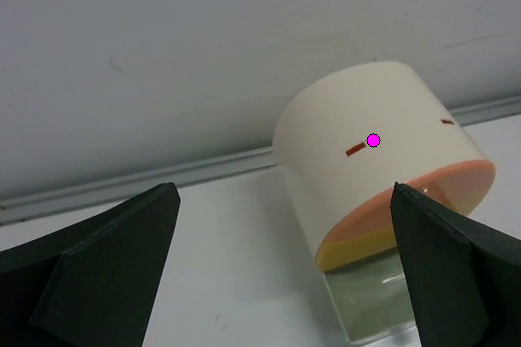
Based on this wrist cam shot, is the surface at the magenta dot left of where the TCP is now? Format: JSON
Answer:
{"answer": false}
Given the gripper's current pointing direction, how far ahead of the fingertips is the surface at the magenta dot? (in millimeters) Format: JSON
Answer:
{"answer_mm": 176}
